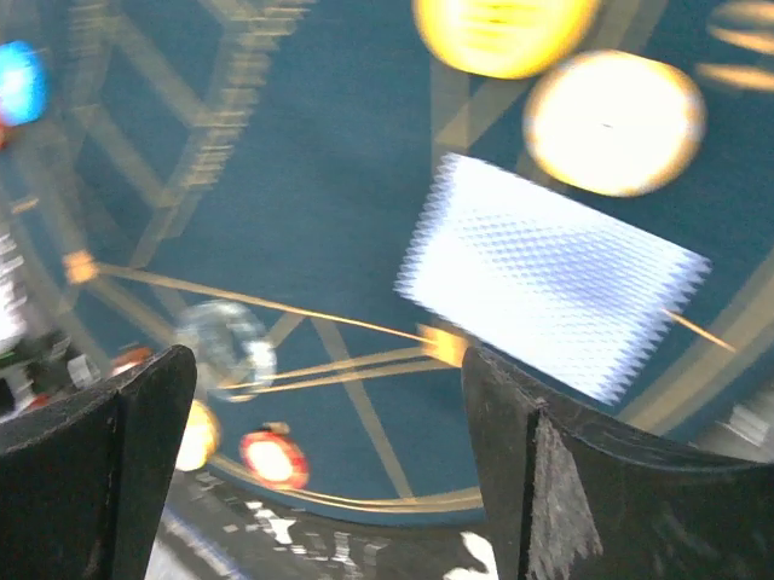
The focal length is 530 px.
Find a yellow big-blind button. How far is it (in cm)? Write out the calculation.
Position in the image: (500, 39)
Opposite edges: (423, 39), (581, 39)
Apparent size = 581 - 423 = 158 px
True size ≈ 5.5 cm
Distance from the camera = focal length · true size / apparent size = 530 · 5.5 / 158 = 18.4 cm
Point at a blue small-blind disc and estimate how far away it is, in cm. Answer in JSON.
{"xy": [11, 65], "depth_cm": 34.4}
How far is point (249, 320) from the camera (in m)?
0.300
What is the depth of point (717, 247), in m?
0.163
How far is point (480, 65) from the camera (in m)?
0.182
